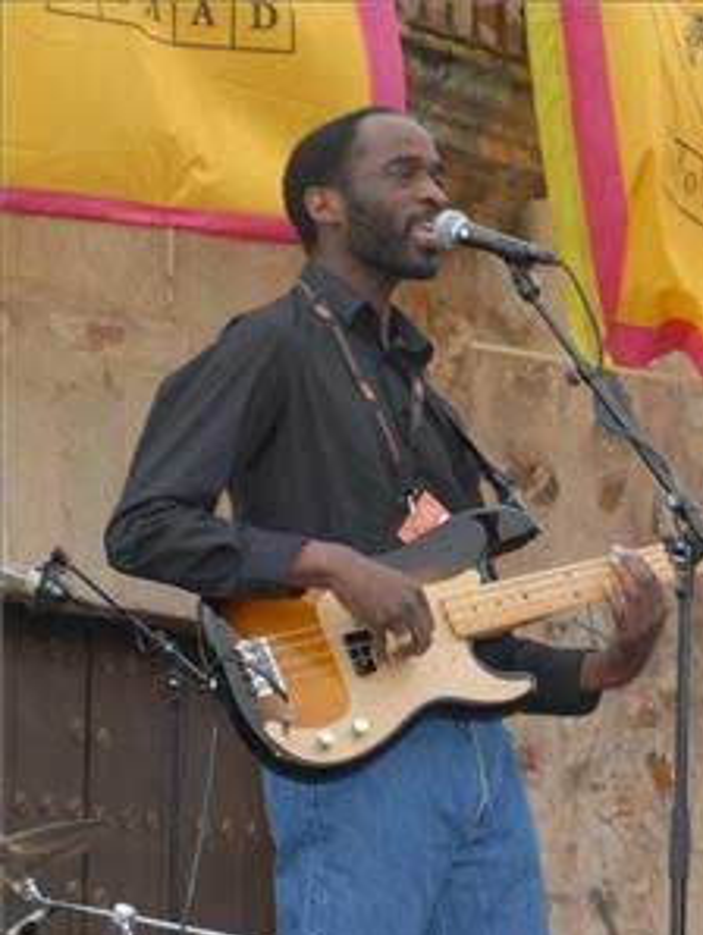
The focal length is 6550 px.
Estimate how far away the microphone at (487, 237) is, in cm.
1057.6
